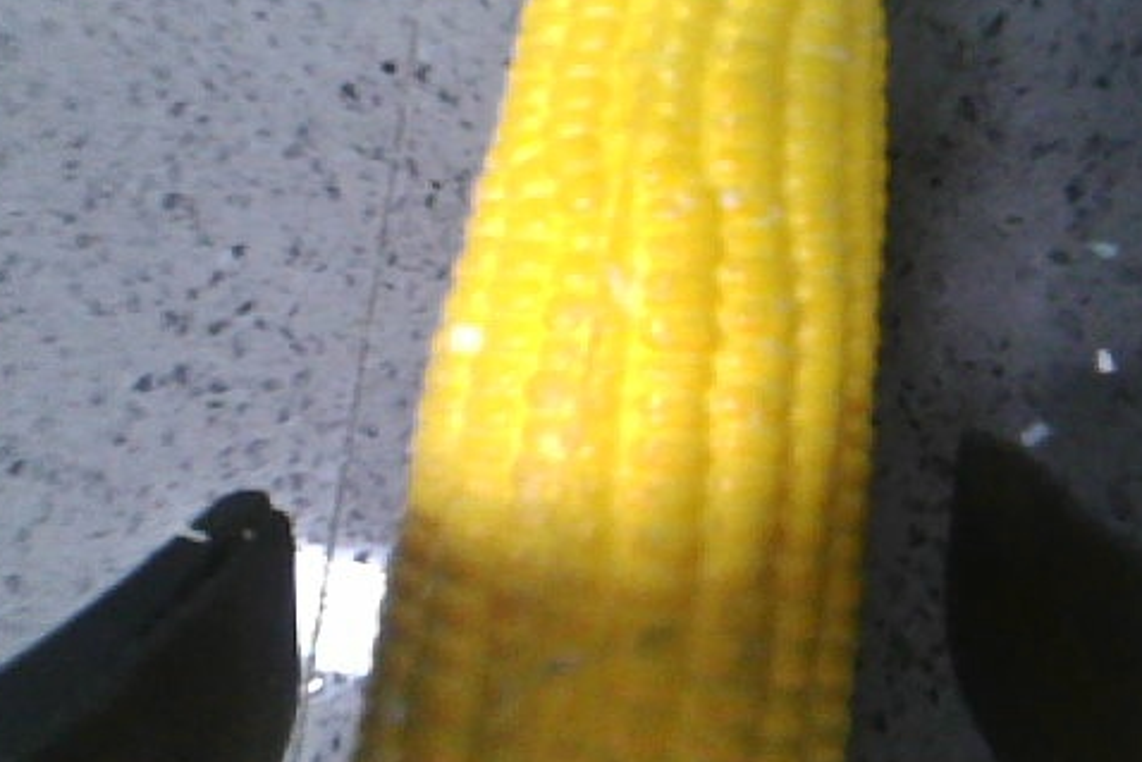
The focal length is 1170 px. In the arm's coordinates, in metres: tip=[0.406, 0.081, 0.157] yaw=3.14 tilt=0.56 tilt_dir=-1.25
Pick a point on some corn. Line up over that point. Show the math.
Corn: at (622, 631)
Spot straight below the gripper: (636, 569)
Offset right in the image ~ 0.001 m
Offset up in the image ~ -0.004 m
Image right, in the arm's axes = (cos(yaw), sin(yaw)) = (cos(3.14), sin(3.14)) = (-1.000, 0.002)
Image up, in the arm's axes = (-sin(yaw), cos(yaw)) = (-0.002, -1.000)
Move = offset right * image right + offset up * image up = 0.001 * (-1.000, 0.002) + (-0.004) * (-0.002, -1.000) = (-0.001, 0.004) m
New position = tip + move = (0.406, 0.081) + (-0.001, 0.004) = (0.405, 0.085) m
Distance to move = sqrt((-0.001)**2 + 0.004**2) = 0.004 m
Lined up to begin with (within 0.02 m)? 0.004 < 0.02, so yes
